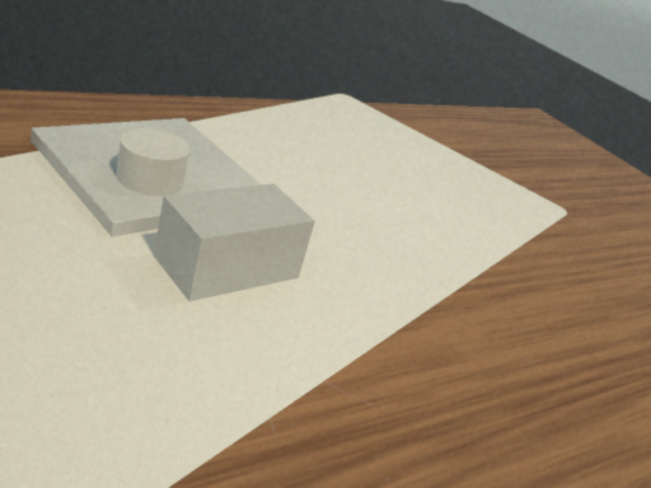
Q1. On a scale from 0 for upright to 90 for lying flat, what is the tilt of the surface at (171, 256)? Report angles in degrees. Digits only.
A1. 0

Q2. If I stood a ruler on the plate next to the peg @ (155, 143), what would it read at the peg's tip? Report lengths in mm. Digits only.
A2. 24

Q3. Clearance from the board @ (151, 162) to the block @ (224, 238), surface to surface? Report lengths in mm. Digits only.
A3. 23

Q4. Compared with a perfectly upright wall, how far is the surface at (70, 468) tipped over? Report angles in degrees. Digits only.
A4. 90

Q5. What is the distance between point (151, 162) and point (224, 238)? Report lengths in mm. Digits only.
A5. 86

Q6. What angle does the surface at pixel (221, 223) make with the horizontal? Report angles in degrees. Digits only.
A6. 0

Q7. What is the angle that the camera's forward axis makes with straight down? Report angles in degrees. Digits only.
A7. 60

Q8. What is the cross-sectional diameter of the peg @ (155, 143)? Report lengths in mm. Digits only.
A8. 40

